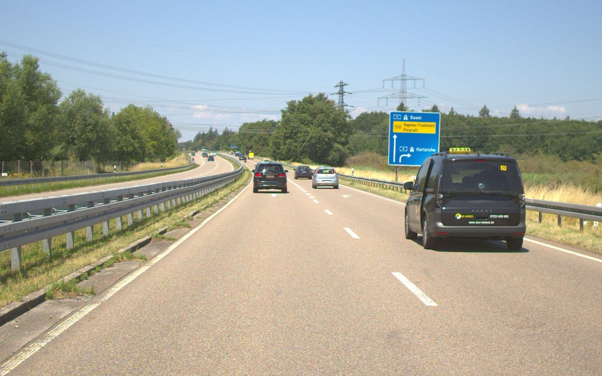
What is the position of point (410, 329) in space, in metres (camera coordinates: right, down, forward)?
(1.01, 1.30, 10.48)

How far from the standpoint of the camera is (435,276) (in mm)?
15633

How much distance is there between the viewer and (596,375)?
27.7ft

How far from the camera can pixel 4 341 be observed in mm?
9656

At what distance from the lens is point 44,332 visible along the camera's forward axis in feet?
33.6

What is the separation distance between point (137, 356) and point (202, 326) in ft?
5.61

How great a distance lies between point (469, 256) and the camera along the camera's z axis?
19110 mm

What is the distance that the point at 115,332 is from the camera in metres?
10.3

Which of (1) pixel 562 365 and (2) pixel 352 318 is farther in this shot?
(2) pixel 352 318

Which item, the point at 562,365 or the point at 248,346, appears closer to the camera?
the point at 562,365

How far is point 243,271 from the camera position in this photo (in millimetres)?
15844

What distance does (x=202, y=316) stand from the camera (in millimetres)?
11238

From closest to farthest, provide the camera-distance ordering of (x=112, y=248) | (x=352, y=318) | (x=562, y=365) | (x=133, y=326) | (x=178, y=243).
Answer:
(x=562, y=365)
(x=133, y=326)
(x=352, y=318)
(x=112, y=248)
(x=178, y=243)

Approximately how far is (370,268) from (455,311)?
478cm

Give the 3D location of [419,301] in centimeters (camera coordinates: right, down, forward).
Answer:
(132, 126, 1264)

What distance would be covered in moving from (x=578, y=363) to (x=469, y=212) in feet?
35.0

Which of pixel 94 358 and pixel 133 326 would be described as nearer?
pixel 94 358

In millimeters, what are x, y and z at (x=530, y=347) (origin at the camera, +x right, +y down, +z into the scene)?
(1911, 1316, 9478)

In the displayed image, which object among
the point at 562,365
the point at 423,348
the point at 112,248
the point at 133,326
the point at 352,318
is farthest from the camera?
the point at 112,248

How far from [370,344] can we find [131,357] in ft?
6.75

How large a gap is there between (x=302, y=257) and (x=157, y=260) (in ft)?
7.83

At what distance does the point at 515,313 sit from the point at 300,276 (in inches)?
162

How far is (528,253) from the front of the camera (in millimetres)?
19854
